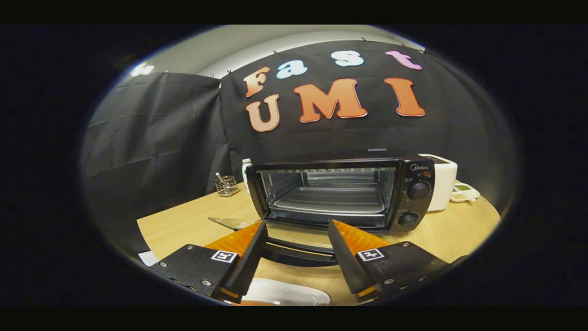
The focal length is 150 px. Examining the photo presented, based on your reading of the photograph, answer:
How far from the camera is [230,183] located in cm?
69.2

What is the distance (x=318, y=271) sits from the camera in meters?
0.184

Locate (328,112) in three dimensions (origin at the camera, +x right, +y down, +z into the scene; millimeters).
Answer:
(165, -346, 742)

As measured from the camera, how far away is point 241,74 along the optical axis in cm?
88.6

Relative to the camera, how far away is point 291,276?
0.181 metres

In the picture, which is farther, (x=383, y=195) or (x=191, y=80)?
(x=191, y=80)

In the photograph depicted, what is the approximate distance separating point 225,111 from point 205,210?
97.0cm

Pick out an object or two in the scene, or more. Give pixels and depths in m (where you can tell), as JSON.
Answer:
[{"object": "toaster oven", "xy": [342, 192], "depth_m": 0.368}, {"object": "wire holder", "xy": [227, 185]}, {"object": "table", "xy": [183, 225], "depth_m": 0.357}, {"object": "plate", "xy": [287, 291]}]

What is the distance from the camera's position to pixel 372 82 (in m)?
0.568

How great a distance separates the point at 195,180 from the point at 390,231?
48.44 inches

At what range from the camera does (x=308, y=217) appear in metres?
0.310

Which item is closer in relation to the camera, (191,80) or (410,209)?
(410,209)

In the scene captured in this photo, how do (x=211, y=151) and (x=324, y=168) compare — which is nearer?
(x=324, y=168)

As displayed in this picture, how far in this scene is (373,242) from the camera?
0.288 feet

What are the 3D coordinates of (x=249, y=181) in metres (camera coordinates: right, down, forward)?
(-0.113, 0.034, 0.329)

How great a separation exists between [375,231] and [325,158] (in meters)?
0.187

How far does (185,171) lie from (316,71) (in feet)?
3.862

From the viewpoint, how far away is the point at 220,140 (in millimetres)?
1117
